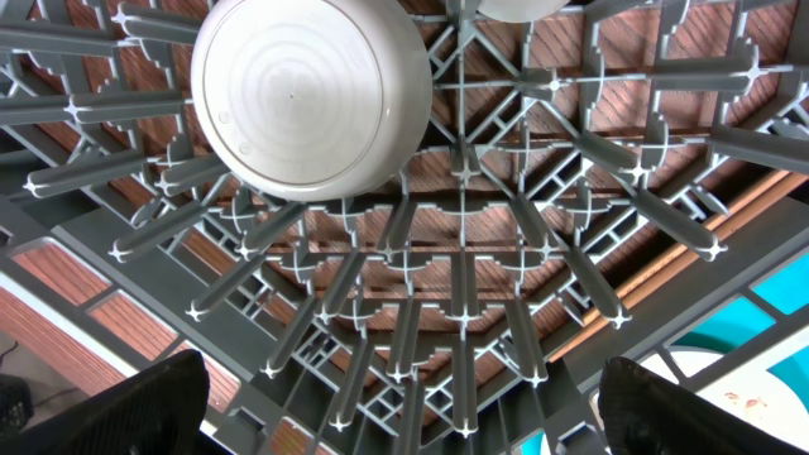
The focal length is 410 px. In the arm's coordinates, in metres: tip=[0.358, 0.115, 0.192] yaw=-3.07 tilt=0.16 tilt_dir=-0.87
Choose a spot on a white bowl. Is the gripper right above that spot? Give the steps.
White bowl: at (312, 76)
Spot straight below the gripper: (432, 188)
Gap right in the picture: about -0.048 m
Gap up in the picture: about 0.068 m
Picture right, in the arm's axes = (cos(yaw), sin(yaw)) = (cos(-3.07), sin(-3.07)) = (-0.997, -0.072)
Picture up, in the arm's axes = (-sin(yaw), cos(yaw)) = (0.072, -0.997)
Move = gap right * picture right + gap up * picture up = -0.048 * (-0.997, -0.072) + 0.068 * (0.072, -0.997) = (0.053, -0.064) m
New position = tip + move = (0.358, 0.115) + (0.053, -0.064) = (0.411, 0.051) m
Length of the move = sqrt(0.053^2 + (-0.064)^2) = 0.083 m
Lined up (within 0.02 m)? 0.083 >= 0.02, so no
